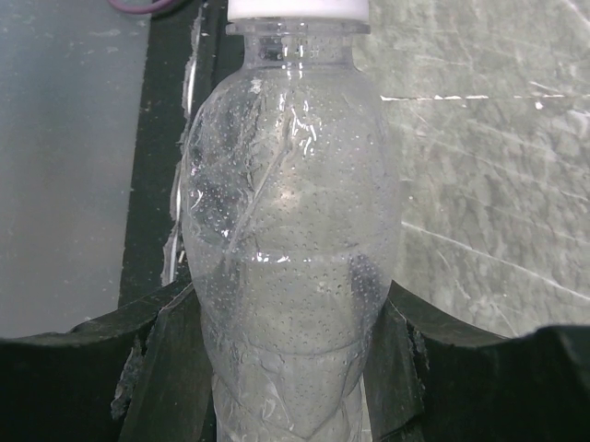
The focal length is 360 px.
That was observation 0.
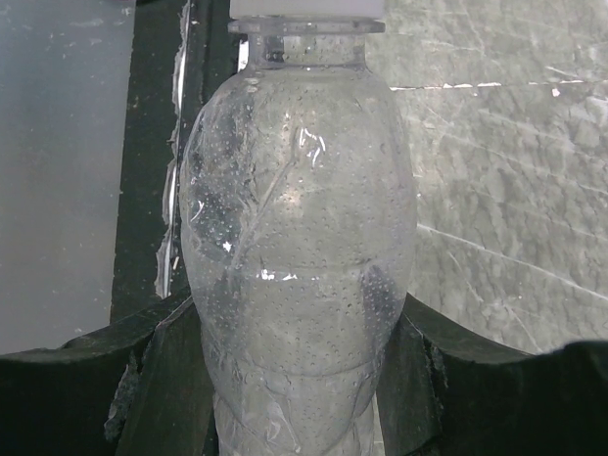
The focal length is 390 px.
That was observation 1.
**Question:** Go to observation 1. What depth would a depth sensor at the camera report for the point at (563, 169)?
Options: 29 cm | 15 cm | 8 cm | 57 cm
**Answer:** 29 cm

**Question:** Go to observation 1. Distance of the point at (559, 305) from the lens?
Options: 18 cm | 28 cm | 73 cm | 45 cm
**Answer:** 28 cm

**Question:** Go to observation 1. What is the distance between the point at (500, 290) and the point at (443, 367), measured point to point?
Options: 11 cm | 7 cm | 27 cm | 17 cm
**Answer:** 27 cm

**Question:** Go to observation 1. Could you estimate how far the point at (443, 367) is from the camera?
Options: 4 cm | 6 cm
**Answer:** 6 cm

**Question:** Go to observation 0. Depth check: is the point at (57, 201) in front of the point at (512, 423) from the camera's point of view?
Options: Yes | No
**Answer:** No

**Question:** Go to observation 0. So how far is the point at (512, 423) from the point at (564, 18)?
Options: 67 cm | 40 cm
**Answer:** 40 cm

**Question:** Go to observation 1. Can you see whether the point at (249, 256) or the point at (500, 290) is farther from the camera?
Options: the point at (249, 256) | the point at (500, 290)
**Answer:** the point at (500, 290)

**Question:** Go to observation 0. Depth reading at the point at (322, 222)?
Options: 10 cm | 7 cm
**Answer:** 7 cm

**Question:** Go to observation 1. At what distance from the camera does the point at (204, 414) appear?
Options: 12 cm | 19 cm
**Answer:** 12 cm

